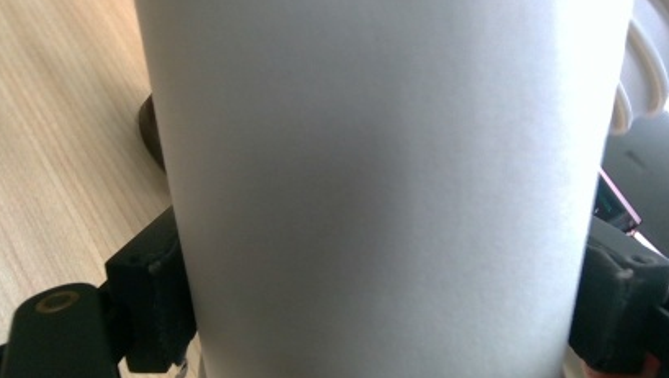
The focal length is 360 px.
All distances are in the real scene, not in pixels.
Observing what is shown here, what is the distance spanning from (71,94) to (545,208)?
244mm

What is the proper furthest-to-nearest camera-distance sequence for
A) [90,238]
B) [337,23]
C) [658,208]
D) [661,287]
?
[658,208], [90,238], [661,287], [337,23]

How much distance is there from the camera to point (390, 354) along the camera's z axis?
54mm

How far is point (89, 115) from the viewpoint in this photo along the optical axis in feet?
0.666

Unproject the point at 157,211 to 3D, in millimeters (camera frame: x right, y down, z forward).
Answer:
(-98, 13, 198)

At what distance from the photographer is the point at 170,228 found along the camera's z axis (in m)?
0.073

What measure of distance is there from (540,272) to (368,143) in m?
0.033

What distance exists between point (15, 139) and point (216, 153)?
172 millimetres

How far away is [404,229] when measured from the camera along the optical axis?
0.154 feet

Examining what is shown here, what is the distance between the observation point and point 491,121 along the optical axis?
0.043 metres

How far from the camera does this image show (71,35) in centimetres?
23.5

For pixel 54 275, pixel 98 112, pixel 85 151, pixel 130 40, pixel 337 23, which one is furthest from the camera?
pixel 130 40

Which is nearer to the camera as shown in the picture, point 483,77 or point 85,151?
point 483,77

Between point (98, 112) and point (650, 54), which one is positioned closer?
point (650, 54)

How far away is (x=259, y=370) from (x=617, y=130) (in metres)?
0.187

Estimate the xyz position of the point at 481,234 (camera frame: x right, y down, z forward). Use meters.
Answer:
(0.020, 0.006, 0.048)

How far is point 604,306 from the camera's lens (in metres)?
0.064

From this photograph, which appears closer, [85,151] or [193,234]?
[193,234]

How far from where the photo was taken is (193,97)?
47mm

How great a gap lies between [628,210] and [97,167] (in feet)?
6.968

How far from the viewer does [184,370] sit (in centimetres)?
15.1

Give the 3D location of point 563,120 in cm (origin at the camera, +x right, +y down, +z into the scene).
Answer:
(2.9, -0.9, 4.4)

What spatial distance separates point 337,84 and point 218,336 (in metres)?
0.048
